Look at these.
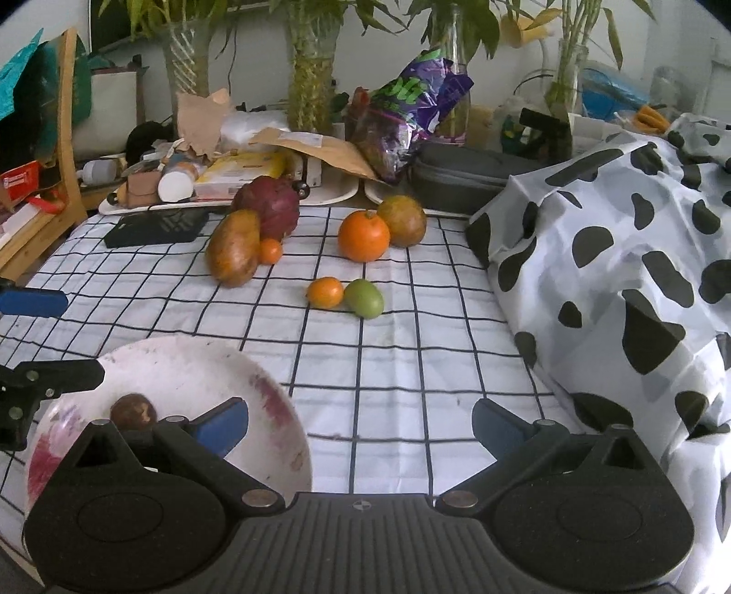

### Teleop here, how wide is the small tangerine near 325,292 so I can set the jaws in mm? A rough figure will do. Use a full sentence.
To grasp the small tangerine near 325,292, the gripper must open about 32mm.

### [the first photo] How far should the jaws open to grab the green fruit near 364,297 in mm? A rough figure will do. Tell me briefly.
The breadth of the green fruit near 364,297 is about 37mm.

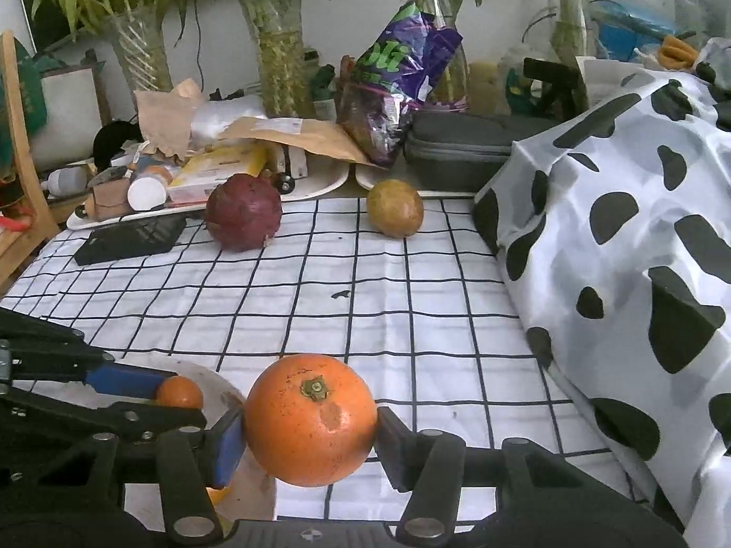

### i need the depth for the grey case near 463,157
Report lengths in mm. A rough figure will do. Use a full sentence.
The grey case near 463,157 lies at roughly 350mm from the camera.

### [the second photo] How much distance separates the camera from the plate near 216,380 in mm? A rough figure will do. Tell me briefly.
Measured from the camera, the plate near 216,380 is 235mm away.

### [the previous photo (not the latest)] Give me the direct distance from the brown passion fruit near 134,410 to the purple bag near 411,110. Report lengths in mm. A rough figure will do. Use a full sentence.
The segment joining the brown passion fruit near 134,410 and the purple bag near 411,110 has a length of 459mm.

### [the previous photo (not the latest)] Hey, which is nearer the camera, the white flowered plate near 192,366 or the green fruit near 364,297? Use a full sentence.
The nearer to the camera, of the white flowered plate near 192,366 and the green fruit near 364,297, is the white flowered plate.

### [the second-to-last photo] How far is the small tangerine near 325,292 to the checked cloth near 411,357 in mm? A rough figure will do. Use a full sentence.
Going straight from the small tangerine near 325,292 to the checked cloth near 411,357 covers 89mm.

